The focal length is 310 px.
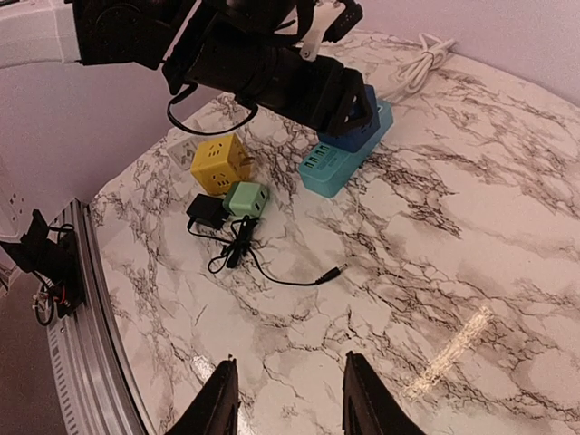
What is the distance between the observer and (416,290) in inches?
10.66

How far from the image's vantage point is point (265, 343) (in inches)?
11.56

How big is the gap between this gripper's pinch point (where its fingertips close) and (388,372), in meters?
0.190

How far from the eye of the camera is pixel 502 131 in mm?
331

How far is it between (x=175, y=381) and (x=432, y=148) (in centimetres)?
41.1

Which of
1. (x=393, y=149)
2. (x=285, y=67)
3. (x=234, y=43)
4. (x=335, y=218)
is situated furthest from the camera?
(x=393, y=149)

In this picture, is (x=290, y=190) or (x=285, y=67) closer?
(x=285, y=67)

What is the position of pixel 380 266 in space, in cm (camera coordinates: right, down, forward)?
(9.7, 5.1, 29.8)

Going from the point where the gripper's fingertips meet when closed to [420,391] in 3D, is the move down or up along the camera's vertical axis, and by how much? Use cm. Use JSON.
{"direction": "down", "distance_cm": 9.7}

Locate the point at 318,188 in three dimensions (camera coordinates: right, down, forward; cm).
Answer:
(4.2, -3.1, 36.7)

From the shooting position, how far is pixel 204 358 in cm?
30.4

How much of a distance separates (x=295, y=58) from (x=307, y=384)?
291 millimetres

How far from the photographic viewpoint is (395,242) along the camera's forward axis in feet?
1.008

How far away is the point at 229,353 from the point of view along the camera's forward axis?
0.979 feet

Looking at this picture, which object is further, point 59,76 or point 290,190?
point 59,76

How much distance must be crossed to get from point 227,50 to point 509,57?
1.504ft

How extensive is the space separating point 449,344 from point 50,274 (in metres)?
0.580

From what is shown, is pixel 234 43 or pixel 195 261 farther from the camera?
pixel 195 261

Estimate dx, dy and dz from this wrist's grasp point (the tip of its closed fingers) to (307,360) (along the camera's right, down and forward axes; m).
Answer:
(0.022, 0.083, 0.176)

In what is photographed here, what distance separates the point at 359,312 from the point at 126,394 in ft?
0.955

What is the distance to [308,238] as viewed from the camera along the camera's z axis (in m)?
0.348

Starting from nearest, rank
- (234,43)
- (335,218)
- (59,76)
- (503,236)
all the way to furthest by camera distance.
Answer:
(234,43)
(503,236)
(335,218)
(59,76)

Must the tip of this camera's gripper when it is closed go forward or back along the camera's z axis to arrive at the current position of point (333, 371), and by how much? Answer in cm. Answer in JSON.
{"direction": "forward", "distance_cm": 16.2}

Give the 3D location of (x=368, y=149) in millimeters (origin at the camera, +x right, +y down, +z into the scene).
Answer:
(107, -81, 374)

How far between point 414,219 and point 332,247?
0.309ft

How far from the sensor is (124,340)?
0.352 metres

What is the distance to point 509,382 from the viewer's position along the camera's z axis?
0.621 ft
